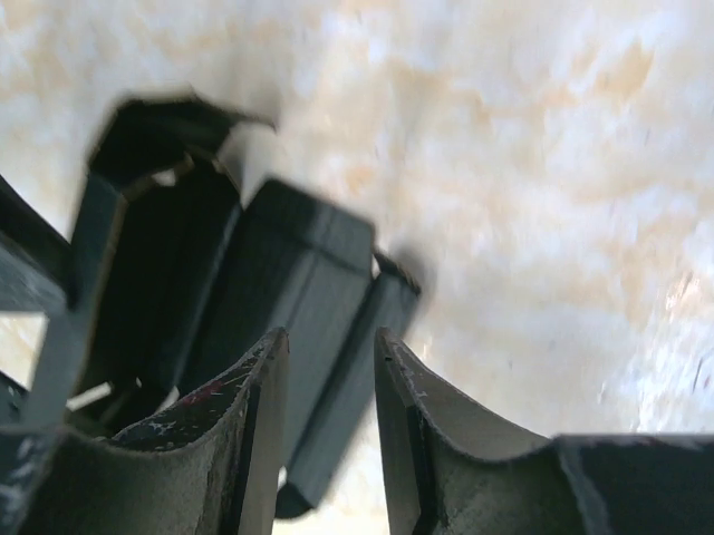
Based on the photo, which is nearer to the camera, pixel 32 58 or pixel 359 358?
pixel 359 358

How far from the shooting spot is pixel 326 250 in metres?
0.231

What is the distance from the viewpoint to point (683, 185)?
0.177 meters

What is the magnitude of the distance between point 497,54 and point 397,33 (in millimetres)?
44

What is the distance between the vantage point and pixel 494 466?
0.042 meters

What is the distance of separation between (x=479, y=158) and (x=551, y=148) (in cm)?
2.8

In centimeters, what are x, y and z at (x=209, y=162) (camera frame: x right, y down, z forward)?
(-7.1, -5.1, 23.0)

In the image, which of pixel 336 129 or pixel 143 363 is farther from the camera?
pixel 143 363

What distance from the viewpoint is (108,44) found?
273 mm

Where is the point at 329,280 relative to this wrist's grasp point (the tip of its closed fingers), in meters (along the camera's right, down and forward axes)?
(-0.005, -0.015, 0.083)

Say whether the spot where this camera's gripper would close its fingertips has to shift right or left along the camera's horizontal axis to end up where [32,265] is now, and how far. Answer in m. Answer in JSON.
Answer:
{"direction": "left", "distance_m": 0.113}

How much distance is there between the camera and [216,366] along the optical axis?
10.22 inches

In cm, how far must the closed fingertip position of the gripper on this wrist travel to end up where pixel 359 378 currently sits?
8.8

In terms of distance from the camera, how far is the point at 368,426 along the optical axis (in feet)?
0.757

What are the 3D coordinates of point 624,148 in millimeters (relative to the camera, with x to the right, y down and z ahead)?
(100, -45, 183)

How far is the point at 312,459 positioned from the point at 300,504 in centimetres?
2.7

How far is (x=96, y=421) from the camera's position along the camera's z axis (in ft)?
0.807

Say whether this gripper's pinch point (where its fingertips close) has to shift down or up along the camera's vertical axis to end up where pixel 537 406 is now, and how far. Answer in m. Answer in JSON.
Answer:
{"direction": "down", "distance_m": 0.036}

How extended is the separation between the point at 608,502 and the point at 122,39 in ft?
1.040

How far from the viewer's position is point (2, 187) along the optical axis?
0.621 ft

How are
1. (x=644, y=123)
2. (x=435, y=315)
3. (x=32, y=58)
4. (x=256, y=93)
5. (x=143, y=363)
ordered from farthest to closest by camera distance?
(x=32, y=58) → (x=143, y=363) → (x=256, y=93) → (x=435, y=315) → (x=644, y=123)

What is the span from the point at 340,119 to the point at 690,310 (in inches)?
6.35

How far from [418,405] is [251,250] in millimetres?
175

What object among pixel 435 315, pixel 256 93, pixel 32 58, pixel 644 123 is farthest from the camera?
pixel 32 58

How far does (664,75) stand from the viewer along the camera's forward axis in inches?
6.93

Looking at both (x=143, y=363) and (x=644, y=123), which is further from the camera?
(x=143, y=363)

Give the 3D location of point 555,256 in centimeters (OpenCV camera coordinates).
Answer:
(7.9, -0.4, 19.4)
